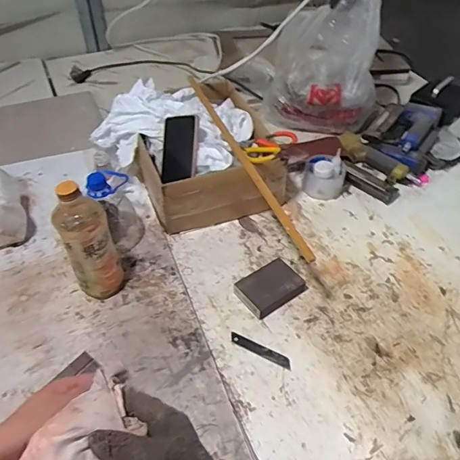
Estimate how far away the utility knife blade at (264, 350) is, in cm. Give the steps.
Edge pixels: (231, 336), (290, 365)
Physical size parallel to the image plane ≈ 10.2 cm
Apparent size = √((290 - 231)² + (365 - 336)²) = 66 px
Focal length ≈ 430 px
Distance from the camera = focal length × physical size / apparent size = 430 × 10.2 / 66 = 66.5 cm
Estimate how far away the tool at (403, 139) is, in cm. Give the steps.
Edge pixels: (438, 107), (401, 162)
Physical size parallel to the image plane ≈ 16.1 cm
Apparent size = √((438 - 401)² + (162 - 107)²) = 66 px
Distance from the camera = focal length × physical size / apparent size = 430 × 16.1 / 66 = 104.9 cm
